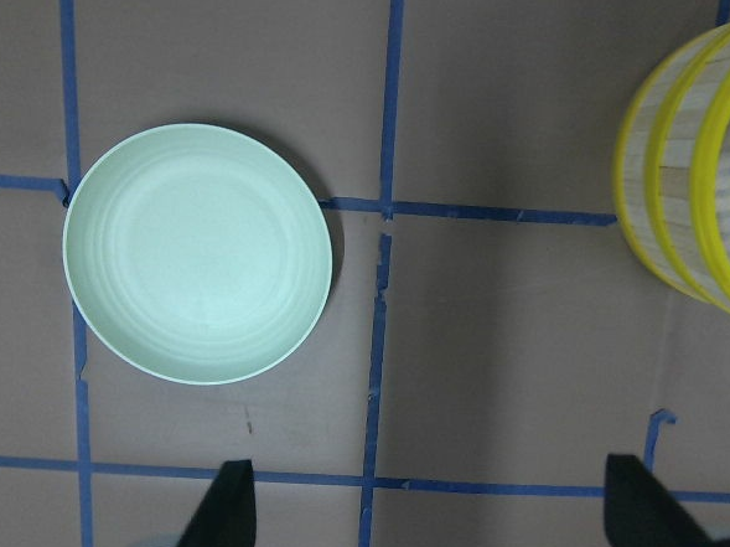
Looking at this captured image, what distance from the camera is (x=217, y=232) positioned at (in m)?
0.454

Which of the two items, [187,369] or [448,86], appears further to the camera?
[187,369]

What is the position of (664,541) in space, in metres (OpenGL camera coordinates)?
(0.061, -0.055, -0.115)

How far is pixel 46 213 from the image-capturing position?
458 millimetres

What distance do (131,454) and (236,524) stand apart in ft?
1.393

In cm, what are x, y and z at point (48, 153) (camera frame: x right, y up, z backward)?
(-24.3, 9.3, -44.7)

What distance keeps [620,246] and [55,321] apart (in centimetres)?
46.4

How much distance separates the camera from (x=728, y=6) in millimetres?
409

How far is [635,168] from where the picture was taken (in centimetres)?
39.3

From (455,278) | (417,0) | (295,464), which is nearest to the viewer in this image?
(417,0)

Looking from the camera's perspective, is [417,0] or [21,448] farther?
[21,448]

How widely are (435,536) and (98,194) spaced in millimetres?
404

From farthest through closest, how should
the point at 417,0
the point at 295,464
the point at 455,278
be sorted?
the point at 295,464
the point at 455,278
the point at 417,0

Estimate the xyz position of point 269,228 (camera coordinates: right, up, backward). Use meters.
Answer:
(-0.075, 0.035, -0.452)

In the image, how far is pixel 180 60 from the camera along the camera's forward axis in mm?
428

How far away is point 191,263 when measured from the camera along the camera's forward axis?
0.461 m

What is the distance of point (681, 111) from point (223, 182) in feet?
1.057

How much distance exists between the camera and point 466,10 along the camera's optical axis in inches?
16.31

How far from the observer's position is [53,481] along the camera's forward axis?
51.4 centimetres

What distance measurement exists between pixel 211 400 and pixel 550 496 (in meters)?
0.308

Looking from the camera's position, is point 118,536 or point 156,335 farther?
point 118,536

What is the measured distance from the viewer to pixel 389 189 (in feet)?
1.463

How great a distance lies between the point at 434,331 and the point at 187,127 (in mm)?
249
